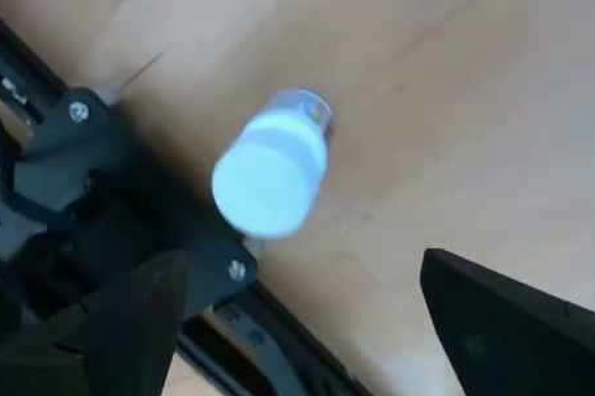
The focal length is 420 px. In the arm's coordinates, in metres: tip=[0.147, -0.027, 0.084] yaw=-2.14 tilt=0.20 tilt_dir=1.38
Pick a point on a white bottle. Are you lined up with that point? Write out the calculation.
White bottle: at (270, 173)
Spot straight below the gripper: (309, 215)
Offset right in the picture ~ -0.014 m
Offset up in the picture ~ 0.014 m
Picture right, in the arm's axes = (cos(yaw), sin(yaw)) = (cos(-2.14), sin(-2.14)) = (-0.539, -0.842)
Picture up, in the arm's axes = (-sin(yaw), cos(yaw)) = (0.842, -0.539)
Move = offset right * picture right + offset up * picture up = -0.014 * (-0.539, -0.842) + 0.014 * (0.842, -0.539) = (0.019, 0.004) m
Goal = tip + move = (0.147, -0.027) + (0.019, 0.004) = (0.166, -0.023) m
Length of the move = sqrt(0.019**2 + 0.004**2) = 0.019 m
Lined up (within 0.02 m)? 0.019 < 0.02, so yes
